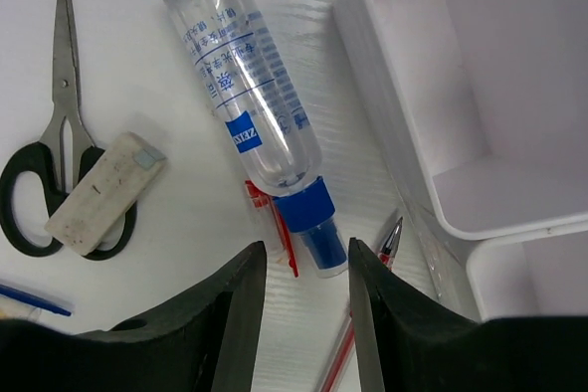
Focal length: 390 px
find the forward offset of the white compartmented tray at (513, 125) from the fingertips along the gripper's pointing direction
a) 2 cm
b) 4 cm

b

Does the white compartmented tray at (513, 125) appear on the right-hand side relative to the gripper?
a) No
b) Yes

b

